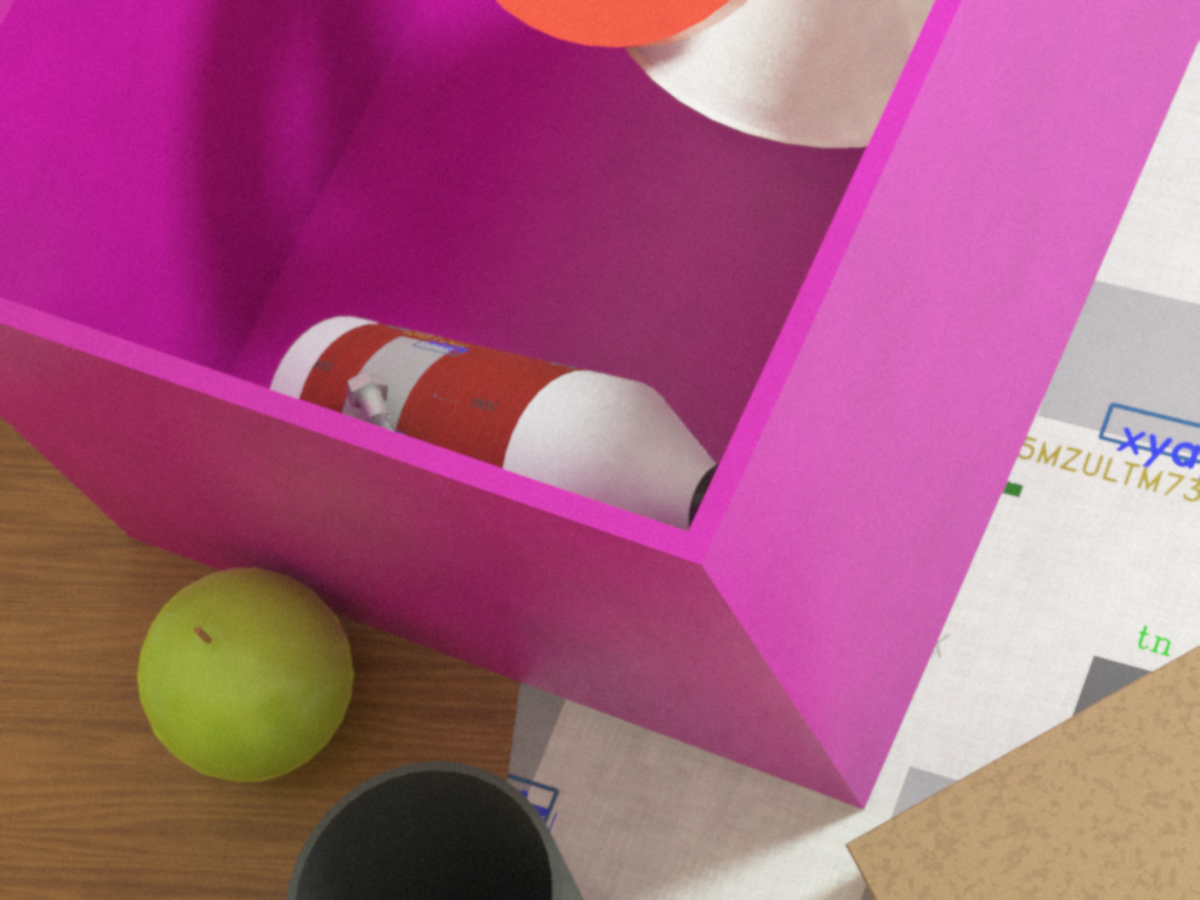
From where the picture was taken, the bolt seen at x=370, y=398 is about 1055mm away.
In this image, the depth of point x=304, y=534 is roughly 1043mm.
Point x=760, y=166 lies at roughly 1162mm from the camera.
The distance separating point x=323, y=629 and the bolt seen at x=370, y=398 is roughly 85mm.
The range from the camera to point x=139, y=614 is 1161mm.
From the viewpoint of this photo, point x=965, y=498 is 1052mm away.
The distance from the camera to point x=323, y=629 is 1083mm.
